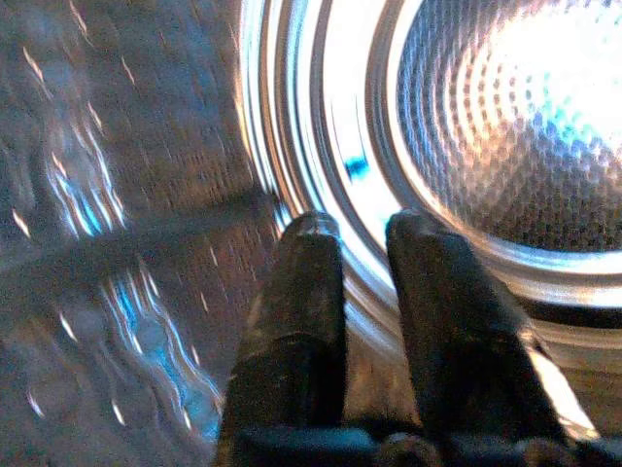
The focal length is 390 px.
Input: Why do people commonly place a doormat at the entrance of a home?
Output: A doormat allows people to wipe dirt and moisture from their shoes before entering.
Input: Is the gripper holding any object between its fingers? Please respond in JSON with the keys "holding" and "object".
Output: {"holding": false, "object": null}
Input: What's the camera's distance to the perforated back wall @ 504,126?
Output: about 404 mm
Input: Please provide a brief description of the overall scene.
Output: The photo shows a shiny metal interior that resembles the drum of a washing machine or dryer, with bright reflections on its surfaces. A round, textured metal panel surrounded by concentric rings is at the upper right, and a patterned metal wall is on the left. Two dark gripper fingers extend into view from the bottom.
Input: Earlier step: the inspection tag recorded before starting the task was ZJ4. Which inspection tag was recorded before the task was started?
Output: Inspection tag ZJ4.
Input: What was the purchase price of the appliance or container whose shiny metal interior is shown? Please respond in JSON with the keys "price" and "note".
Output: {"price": null, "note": "The price cannot be determined from the photo."}
